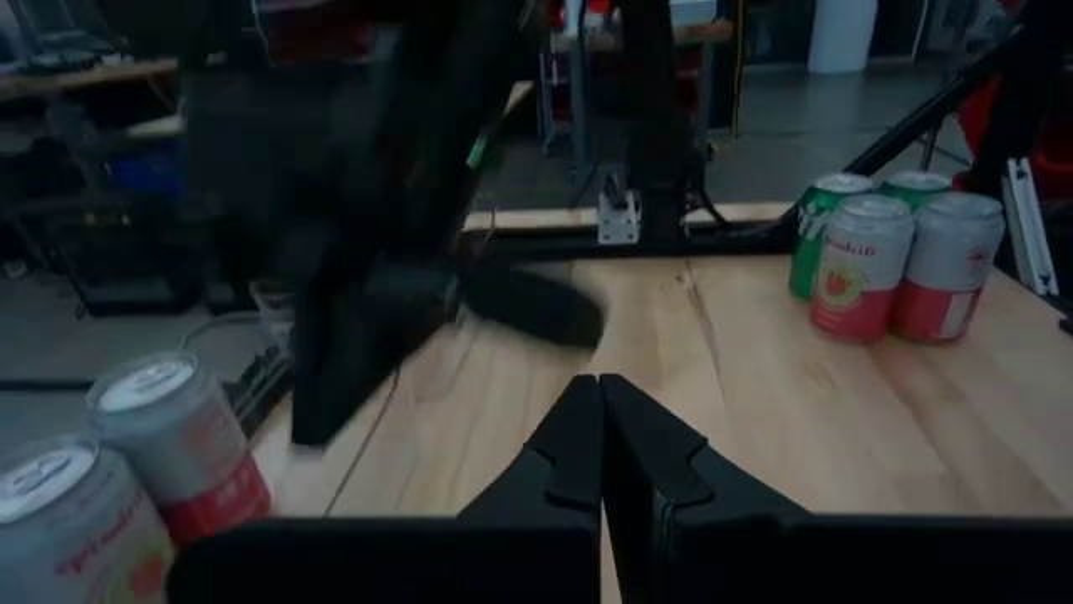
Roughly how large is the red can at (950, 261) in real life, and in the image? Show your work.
True size: about 12.8 cm
Endpoints: (931, 340), (967, 194)
Apparent size = sqrt((967 - 931)^2 + (340 - 194)^2) = 150 px
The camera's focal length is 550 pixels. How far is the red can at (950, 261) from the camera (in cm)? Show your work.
Distance = focal length * true size / apparent size = 550 * 12.8 / 150 = 46.9 cm
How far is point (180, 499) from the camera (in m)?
0.296
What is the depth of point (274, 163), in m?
0.158
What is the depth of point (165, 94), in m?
3.069
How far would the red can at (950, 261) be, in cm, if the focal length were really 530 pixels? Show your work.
Distance = focal length * true size / apparent size = 530 * 12.8 / 150 = 45.2 cm
